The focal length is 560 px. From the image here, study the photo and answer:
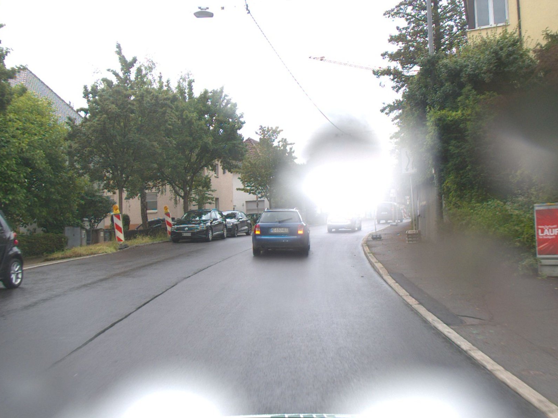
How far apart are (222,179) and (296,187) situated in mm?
10282

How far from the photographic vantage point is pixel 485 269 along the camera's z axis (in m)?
11.7

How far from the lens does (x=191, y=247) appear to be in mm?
21898

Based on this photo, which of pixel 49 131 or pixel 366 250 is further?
pixel 49 131

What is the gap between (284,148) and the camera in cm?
4942

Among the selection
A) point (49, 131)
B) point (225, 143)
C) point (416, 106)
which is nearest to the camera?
point (416, 106)

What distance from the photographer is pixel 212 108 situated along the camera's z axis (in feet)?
105

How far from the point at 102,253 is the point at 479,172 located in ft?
43.3

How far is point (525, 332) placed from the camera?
6.55m

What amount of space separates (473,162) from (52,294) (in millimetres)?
10054

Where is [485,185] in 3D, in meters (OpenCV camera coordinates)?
(5.18, -0.57, 14.07)

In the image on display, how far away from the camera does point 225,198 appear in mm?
51593

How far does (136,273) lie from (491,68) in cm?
1030

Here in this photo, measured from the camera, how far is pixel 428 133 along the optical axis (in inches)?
622

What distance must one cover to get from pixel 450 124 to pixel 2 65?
34.5ft

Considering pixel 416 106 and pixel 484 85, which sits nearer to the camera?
pixel 484 85

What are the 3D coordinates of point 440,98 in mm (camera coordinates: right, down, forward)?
(4611, -3030, 16018)

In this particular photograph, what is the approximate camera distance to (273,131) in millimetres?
48271

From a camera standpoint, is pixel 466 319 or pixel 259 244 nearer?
pixel 466 319

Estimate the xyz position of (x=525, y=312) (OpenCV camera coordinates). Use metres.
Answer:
(3.35, 1.35, 7.65)

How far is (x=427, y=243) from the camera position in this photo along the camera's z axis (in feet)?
62.5

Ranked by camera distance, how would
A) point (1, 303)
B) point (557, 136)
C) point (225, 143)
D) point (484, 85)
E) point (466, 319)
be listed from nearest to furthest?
point (466, 319) → point (1, 303) → point (557, 136) → point (484, 85) → point (225, 143)

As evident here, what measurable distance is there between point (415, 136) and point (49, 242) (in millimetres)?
15972
